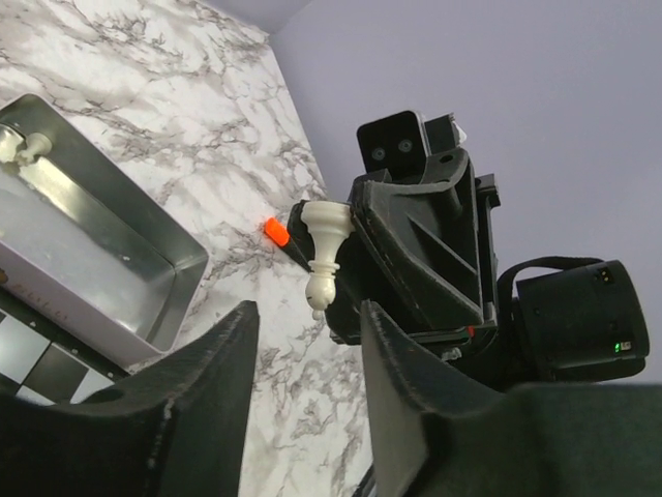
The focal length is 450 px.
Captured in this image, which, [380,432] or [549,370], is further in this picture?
[549,370]

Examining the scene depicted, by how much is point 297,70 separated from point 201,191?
1.387ft

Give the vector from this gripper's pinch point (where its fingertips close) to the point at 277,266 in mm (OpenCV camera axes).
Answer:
(-63, 3, 444)

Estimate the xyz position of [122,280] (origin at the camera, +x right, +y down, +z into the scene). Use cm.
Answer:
(-17.9, 2.7, 38.2)

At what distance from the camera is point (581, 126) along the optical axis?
0.651 meters

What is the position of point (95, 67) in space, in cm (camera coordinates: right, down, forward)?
(-23.4, -18.0, 44.3)

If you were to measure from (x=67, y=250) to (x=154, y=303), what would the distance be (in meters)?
0.086

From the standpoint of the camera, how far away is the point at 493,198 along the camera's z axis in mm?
239

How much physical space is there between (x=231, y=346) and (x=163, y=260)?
35.1cm

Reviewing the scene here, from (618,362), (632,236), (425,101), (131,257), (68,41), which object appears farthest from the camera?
(425,101)

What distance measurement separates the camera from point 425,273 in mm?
163

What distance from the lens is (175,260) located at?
428 millimetres

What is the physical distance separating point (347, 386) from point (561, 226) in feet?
1.323

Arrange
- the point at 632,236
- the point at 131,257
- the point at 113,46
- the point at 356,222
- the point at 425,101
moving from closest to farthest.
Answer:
the point at 356,222, the point at 131,257, the point at 113,46, the point at 632,236, the point at 425,101

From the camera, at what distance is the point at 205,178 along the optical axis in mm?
529

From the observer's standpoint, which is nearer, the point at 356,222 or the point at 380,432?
the point at 380,432

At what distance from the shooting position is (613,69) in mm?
624

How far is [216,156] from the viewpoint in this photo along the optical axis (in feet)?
1.846

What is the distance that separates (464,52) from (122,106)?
0.518m

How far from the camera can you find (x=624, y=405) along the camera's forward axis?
3.3 centimetres

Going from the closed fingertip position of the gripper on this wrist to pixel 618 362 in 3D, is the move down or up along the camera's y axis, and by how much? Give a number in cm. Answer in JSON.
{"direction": "down", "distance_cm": 4.2}

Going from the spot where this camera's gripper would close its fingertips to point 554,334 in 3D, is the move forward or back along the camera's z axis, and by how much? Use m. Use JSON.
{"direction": "forward", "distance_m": 0.102}

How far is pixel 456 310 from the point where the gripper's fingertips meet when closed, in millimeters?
62

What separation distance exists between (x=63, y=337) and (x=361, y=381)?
454 millimetres

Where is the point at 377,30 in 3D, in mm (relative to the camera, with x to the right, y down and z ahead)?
(78, -369, 760)

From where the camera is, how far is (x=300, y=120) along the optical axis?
0.845m

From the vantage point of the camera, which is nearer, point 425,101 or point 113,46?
point 113,46
